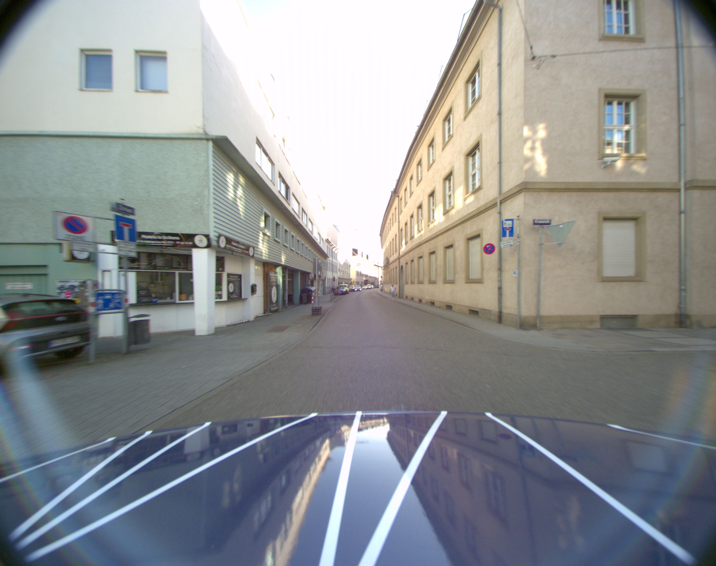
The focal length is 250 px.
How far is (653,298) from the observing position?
869cm

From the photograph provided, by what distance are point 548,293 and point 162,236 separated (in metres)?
12.7

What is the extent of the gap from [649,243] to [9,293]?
21.2m

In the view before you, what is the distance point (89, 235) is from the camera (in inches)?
218

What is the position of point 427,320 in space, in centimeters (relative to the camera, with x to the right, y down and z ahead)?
(336, 170, 1237)

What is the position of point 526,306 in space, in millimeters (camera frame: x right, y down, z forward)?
(5636, 699, 8485)

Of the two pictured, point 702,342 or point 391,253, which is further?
point 391,253

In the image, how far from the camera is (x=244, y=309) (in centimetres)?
1147

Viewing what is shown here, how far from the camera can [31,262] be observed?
7.77 m

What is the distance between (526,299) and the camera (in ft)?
27.9

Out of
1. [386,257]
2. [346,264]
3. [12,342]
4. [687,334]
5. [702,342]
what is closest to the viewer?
[12,342]

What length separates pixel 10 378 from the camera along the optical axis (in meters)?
4.90

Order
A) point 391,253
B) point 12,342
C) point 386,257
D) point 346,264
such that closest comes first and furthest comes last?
point 12,342
point 391,253
point 386,257
point 346,264

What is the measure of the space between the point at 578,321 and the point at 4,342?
14.2 m

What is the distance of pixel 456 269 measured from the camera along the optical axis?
541 inches

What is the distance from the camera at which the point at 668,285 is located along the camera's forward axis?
28.5 feet

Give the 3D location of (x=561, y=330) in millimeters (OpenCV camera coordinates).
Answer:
(6847, 1526, 8532)

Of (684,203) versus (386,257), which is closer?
(684,203)

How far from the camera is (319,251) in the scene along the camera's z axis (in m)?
33.3

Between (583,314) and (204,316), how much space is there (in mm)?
12597

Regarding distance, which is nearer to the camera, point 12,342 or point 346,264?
point 12,342

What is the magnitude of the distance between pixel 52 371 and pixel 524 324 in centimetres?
1247

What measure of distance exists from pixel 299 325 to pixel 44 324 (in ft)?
22.3
